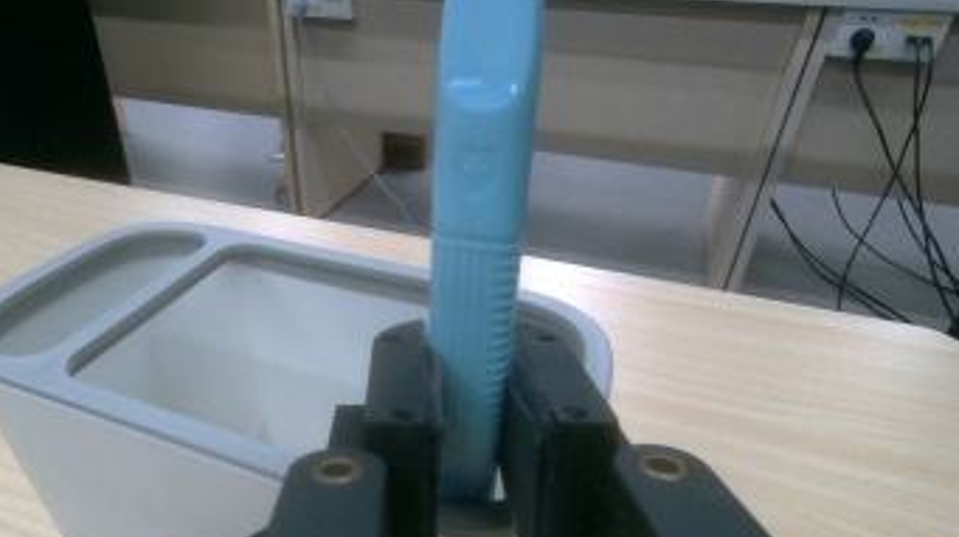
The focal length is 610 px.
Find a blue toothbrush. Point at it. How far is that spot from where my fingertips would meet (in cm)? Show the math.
Where the fingertips would meet: at (455, 367), depth ≈ 11.2 cm
Blue toothbrush: at (482, 260), depth ≈ 8.1 cm
Ahead = object depth − fingertip depth = 8.1 − 11.2 = -3.1 cm
Right of the fingertips ≈ 0.1 cm
Down from the fingertips ≈ -1.6 cm
Straight-line distance = √(ahead² + right² + down²) = √((-3.1)² + 0.1² + (-1.6)²) = 3.5 cm
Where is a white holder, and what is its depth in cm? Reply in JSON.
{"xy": [91, 417], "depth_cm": 12.3}
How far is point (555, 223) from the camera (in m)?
1.847
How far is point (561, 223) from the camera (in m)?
1.847
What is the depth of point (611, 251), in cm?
171.1
